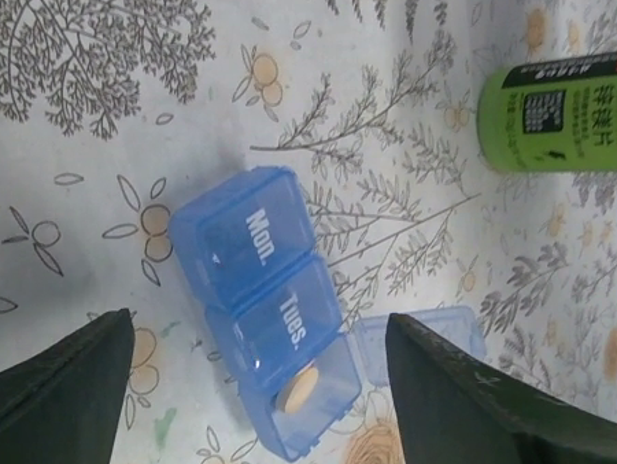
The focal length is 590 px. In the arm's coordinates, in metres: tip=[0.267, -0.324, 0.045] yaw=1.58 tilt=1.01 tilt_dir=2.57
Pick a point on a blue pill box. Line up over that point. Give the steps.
Blue pill box: pixel (239, 231)
Going straight down, the gripper lands at: (218, 316)
Error right in the image ≈ 0.004 m
Error up in the image ≈ 0.023 m
Image right, in the arm's axes = (cos(yaw), sin(yaw)) = (cos(1.58), sin(1.58)) = (-0.009, 1.000)
Image up, in the arm's axes = (-sin(yaw), cos(yaw)) = (-1.000, -0.009)
Move = error right × image right + error up × image up = 0.004 × (-0.009, 1.000) + 0.023 × (-1.000, -0.009) = (-0.023, 0.004) m
Target = tip + move = (0.267, -0.324) + (-0.023, 0.004) = (0.244, -0.320) m
Distance to move = √((-0.023)² + 0.004²) = 0.023 m
Lined up before the move (within 0.02 m)? 0.023 ≥ 0.02, so no
